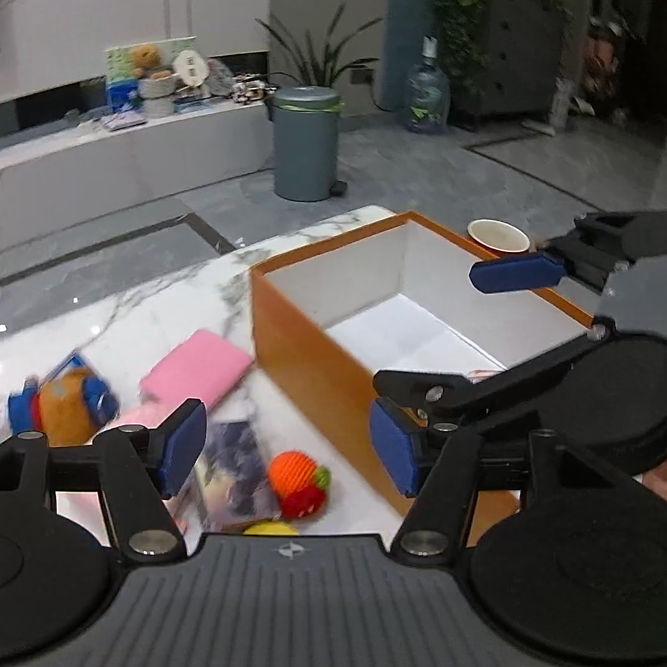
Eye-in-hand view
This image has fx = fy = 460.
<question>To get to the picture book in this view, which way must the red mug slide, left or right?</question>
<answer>Left</answer>
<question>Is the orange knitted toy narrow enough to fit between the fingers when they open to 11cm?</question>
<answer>Yep</answer>
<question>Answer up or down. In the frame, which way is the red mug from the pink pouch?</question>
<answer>Up</answer>
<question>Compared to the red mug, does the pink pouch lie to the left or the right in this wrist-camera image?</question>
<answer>Left</answer>
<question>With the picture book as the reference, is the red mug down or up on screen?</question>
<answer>Up</answer>
